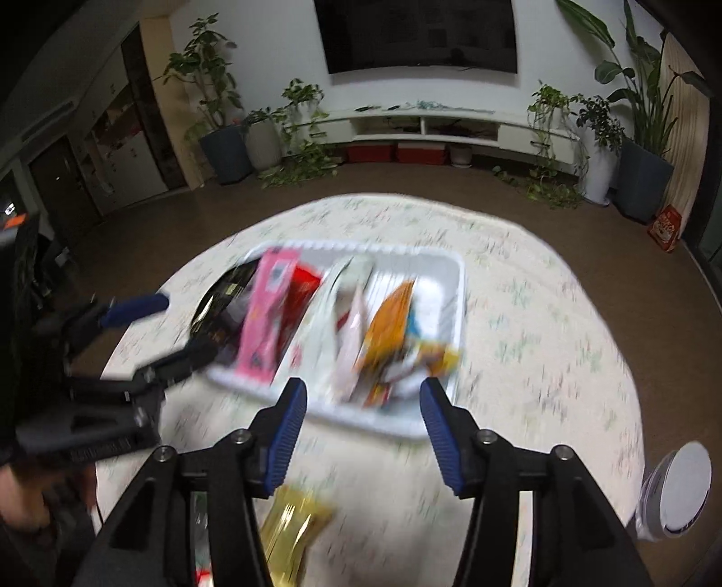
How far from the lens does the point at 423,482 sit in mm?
169

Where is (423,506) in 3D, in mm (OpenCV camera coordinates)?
(43, 135, 156)

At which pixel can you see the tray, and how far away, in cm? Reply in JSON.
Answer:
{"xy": [451, 271], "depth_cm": 27.0}

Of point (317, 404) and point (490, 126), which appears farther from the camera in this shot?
point (490, 126)

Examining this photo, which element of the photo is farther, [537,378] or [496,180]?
[496,180]

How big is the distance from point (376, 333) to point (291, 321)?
8.0 cm

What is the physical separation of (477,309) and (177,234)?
6.788ft

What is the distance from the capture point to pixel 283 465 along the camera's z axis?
7.8cm

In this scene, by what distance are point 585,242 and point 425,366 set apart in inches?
56.27

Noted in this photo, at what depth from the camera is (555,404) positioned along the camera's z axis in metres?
0.183

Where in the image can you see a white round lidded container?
(682,492)

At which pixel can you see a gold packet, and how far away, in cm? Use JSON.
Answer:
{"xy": [293, 528], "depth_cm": 14.3}

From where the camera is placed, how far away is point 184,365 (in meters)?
0.117

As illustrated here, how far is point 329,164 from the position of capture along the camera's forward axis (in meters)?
1.731

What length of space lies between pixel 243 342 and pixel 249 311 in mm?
27

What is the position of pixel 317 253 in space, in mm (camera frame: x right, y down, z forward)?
(-54, -72, 320)

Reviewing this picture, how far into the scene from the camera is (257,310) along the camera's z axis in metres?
0.227

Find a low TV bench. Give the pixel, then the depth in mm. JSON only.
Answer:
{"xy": [451, 127], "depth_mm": 1489}

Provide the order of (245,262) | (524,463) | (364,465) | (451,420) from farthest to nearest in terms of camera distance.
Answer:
(245,262), (364,465), (451,420), (524,463)

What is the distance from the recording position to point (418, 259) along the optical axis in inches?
11.19

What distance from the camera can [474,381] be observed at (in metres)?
0.214
